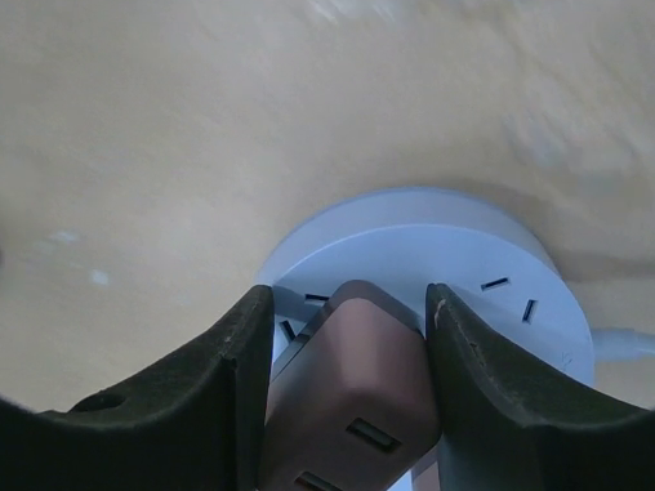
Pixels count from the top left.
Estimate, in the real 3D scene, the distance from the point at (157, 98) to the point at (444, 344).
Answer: 150 mm.
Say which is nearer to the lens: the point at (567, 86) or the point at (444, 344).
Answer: The point at (444, 344).
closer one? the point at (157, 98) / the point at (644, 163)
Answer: The point at (644, 163).
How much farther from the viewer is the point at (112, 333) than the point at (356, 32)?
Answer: 65 mm.
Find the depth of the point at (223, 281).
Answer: 231 mm.
